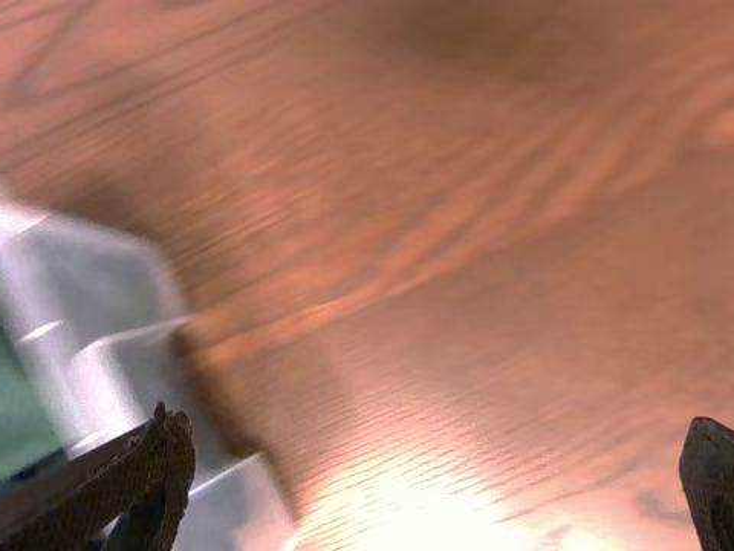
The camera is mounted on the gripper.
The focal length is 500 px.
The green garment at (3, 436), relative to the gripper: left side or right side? left
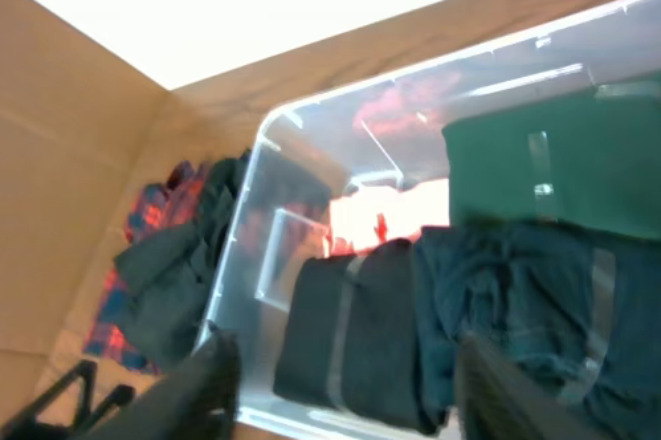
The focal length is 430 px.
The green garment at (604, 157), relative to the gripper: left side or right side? right
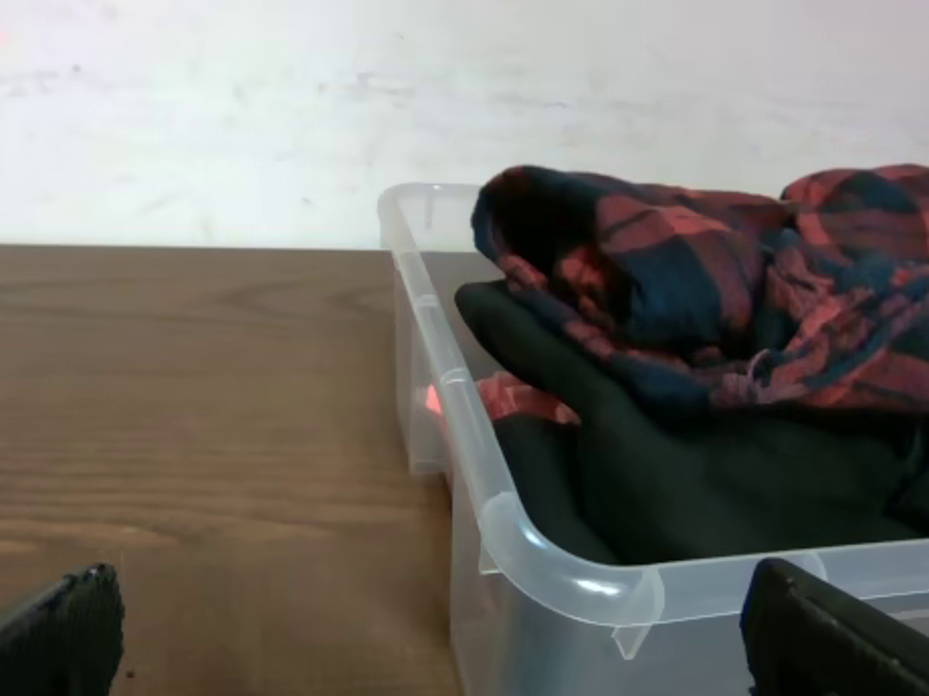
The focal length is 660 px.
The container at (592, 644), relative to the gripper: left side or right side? right
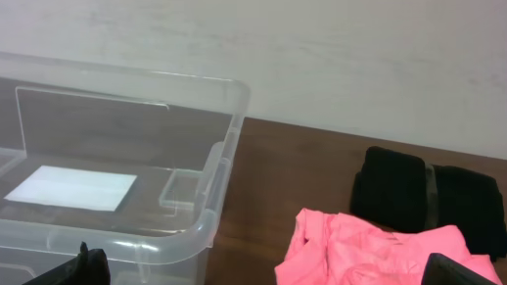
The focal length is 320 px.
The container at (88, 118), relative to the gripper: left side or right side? left
